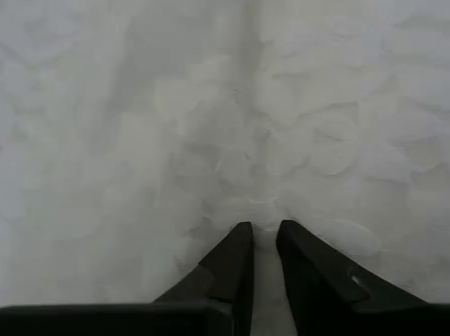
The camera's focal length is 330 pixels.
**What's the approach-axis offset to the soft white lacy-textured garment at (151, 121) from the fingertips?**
23 mm

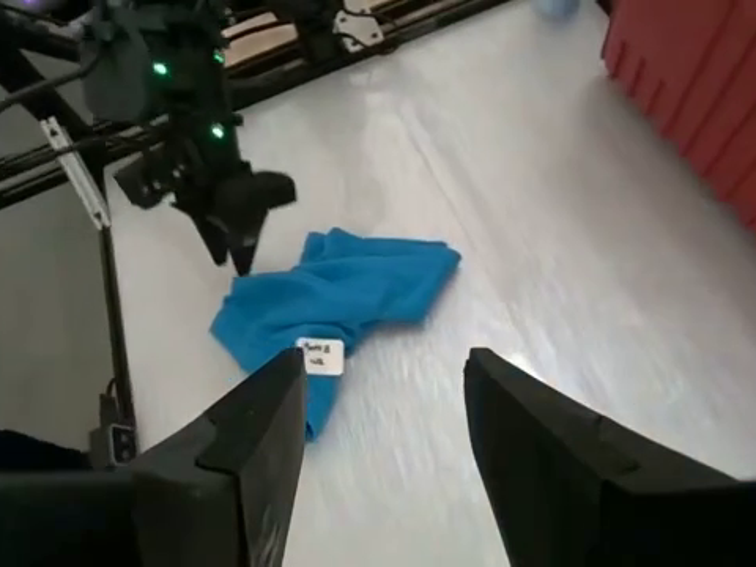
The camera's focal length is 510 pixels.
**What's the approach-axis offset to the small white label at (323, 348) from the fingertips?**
388 mm

